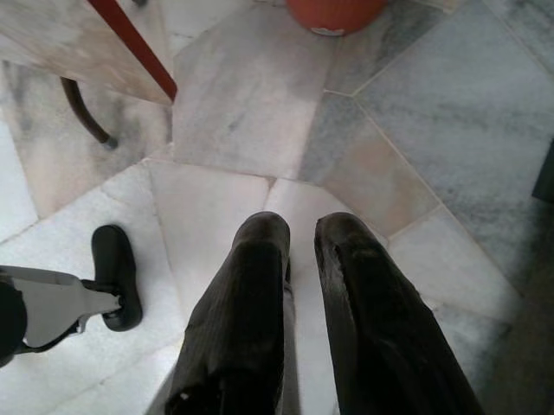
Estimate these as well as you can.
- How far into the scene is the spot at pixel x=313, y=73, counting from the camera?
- 25.3 inches
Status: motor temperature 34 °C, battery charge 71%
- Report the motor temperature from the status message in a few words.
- 34 °C
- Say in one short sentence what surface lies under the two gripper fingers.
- A marble tiled floor lies under the gripper fingers.
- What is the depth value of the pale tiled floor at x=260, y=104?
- 25.4 inches
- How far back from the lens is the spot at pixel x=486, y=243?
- 24.8 inches
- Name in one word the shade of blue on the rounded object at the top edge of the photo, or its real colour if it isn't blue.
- Red
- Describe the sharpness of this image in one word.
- Soft
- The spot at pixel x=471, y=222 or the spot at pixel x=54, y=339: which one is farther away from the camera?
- the spot at pixel x=471, y=222
